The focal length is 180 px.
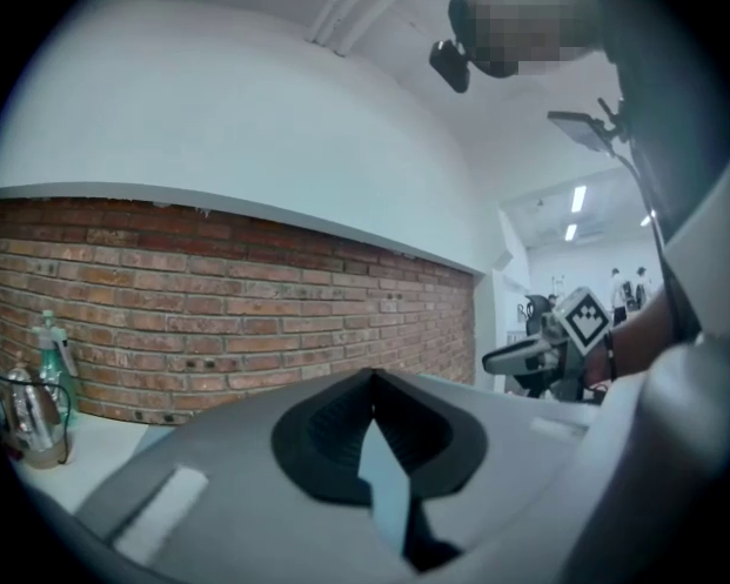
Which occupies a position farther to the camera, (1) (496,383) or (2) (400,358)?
(1) (496,383)

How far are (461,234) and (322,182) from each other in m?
1.02

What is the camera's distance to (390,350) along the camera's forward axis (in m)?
0.82

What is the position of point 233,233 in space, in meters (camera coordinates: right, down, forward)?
(-0.408, -0.178, 0.466)

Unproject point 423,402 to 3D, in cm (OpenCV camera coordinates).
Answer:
(2.5, 4.8, 6.8)

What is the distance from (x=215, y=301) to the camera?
0.43m

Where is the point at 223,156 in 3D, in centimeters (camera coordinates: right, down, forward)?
(-38.4, -35.8, 33.3)

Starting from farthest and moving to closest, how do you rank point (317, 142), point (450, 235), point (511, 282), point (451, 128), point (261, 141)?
point (511, 282) → point (451, 128) → point (450, 235) → point (317, 142) → point (261, 141)

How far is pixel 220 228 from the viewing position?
44.2 centimetres

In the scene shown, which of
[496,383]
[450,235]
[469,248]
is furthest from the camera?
[496,383]

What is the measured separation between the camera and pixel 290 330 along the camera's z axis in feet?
1.83

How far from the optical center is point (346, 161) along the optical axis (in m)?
0.57

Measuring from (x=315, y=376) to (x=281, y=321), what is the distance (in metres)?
0.23

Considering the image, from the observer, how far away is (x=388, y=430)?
0.294 feet

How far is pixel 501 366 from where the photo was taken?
8.62 inches

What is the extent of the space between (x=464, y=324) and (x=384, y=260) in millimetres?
978

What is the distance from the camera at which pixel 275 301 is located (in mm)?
538

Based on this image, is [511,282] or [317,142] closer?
[317,142]

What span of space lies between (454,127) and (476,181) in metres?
0.69

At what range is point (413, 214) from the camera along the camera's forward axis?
787mm

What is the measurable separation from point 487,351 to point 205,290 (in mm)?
1905

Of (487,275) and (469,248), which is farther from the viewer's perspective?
(487,275)

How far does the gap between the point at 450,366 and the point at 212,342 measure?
1332mm
